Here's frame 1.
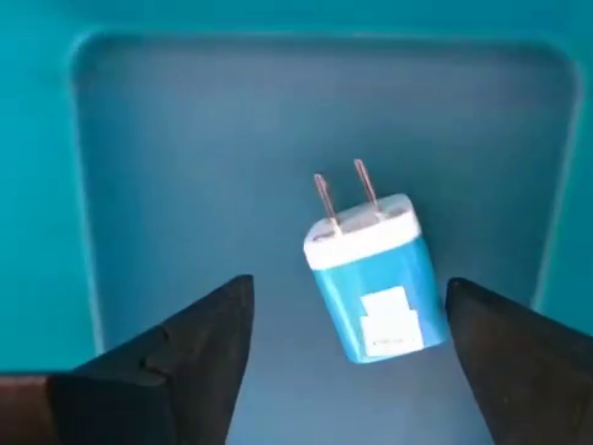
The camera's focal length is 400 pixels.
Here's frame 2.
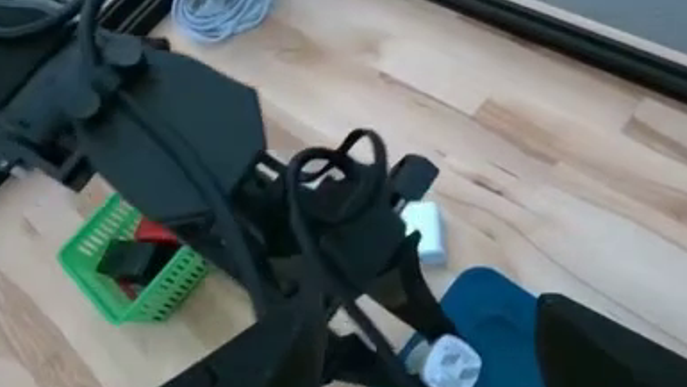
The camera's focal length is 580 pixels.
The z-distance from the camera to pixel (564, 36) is 51.5 cm.
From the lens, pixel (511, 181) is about 48.0 cm away.
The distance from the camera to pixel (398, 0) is 62.3 cm.
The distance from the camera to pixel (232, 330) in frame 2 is 50.0 cm.
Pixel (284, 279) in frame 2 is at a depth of 27.2 cm.
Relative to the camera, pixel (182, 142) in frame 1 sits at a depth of 13.8 cm.
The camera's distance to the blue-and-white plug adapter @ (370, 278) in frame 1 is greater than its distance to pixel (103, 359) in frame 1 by 3.3 cm.
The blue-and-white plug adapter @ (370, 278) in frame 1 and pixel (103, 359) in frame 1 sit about 5.9 cm from each other.
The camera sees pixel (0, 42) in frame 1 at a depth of 13.9 cm.
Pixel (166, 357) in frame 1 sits 6.3 cm from the camera.
